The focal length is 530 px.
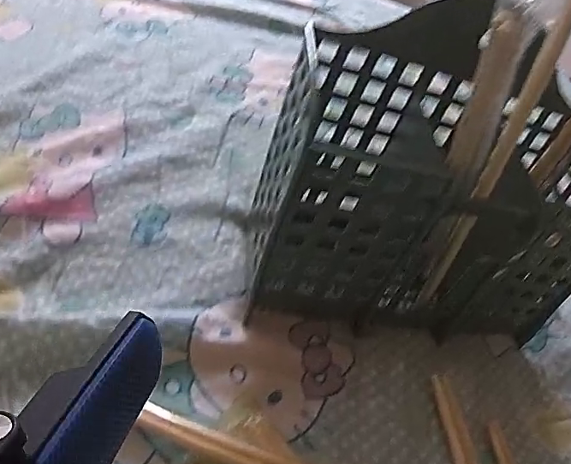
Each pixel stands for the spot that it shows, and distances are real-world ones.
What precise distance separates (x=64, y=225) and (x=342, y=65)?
15.8 centimetres

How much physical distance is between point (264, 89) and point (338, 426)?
255 mm

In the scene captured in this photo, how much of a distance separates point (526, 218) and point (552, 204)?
0.01 metres

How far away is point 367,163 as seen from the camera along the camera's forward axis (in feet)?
0.62

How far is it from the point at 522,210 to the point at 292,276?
10.6cm

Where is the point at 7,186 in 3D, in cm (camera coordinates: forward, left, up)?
(25.4, 15.0, 2.0)

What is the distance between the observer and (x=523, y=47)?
13.9 centimetres

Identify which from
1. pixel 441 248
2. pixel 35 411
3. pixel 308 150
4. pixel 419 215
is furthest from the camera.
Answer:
pixel 441 248

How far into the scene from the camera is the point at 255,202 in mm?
280

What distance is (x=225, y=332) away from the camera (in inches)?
9.48

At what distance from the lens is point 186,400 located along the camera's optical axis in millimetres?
216

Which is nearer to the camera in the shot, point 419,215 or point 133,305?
point 419,215

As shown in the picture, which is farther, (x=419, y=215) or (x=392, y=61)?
(x=392, y=61)

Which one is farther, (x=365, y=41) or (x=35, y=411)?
(x=365, y=41)

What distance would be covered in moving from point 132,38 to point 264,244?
0.25 meters

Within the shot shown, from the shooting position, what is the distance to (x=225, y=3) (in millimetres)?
465

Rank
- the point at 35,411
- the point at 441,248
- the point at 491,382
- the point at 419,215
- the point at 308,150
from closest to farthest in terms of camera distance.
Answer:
the point at 35,411, the point at 308,150, the point at 419,215, the point at 441,248, the point at 491,382

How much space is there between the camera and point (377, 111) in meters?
0.25

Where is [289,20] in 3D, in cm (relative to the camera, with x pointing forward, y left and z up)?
(47.5, 0.0, 20.1)

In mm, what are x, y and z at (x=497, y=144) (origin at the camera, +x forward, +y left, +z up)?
(189, -81, 33)

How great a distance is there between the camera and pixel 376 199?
20.3 centimetres

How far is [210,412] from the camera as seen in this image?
215 mm

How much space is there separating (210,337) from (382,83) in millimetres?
144
